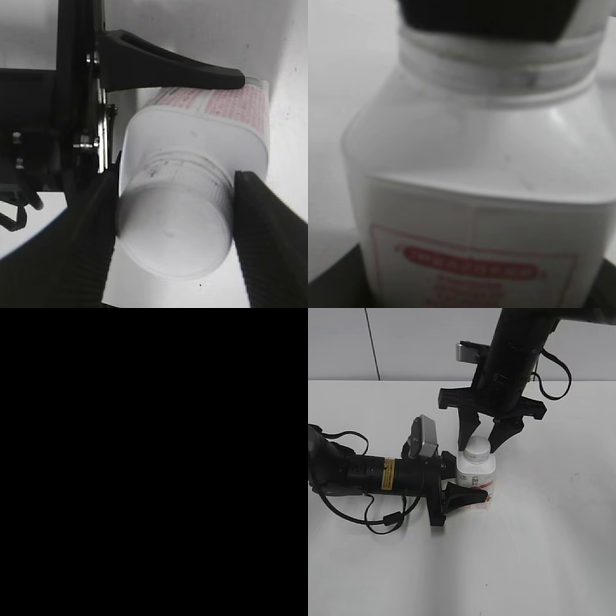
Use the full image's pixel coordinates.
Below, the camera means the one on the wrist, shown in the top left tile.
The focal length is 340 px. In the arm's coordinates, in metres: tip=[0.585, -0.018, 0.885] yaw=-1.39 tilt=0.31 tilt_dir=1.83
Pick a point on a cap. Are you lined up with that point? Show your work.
Cap: pixel (172, 233)
Going straight down, the gripper lands at: (176, 198)
Error right in the image ≈ 0.003 m
Error up in the image ≈ -0.001 m
Image right, in the arm's axes = (cos(yaw), sin(yaw)) = (cos(-1.39), sin(-1.39)) = (0.180, -0.984)
Image up, in the arm's axes = (-sin(yaw), cos(yaw)) = (0.984, 0.180)
Move = error right × image right + error up × image up = 0.003 × (0.180, -0.984) + (-0.001) × (0.984, 0.180) = (0.000, -0.003) m
Goal = tip + move = (0.585, -0.018) + (0.000, -0.003) = (0.585, -0.021) m
Distance to move = √(0.000² + (-0.003)²) = 0.003 m
Lined up (within 0.02 m)? 0.003 < 0.02, so yes
